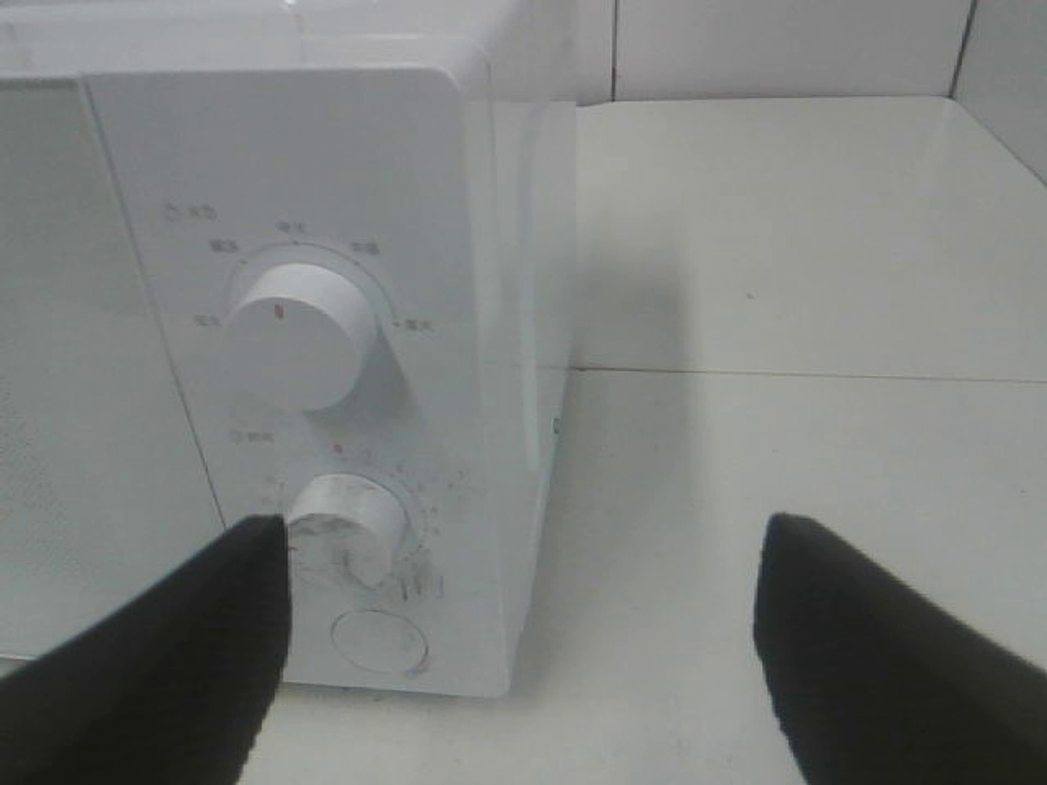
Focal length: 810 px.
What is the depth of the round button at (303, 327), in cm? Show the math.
Real size ≈ 3.9 cm
Endpoints: (264, 397), (334, 274)
Size in pixels = √((334 - 264)² + (397 - 274)²) = 142 px
Depth = focal length × real size / size in pixels = 810 × 3.9 / 142 = 22.2 cm
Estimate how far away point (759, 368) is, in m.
0.522
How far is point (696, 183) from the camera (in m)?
0.791
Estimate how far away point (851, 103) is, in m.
0.986
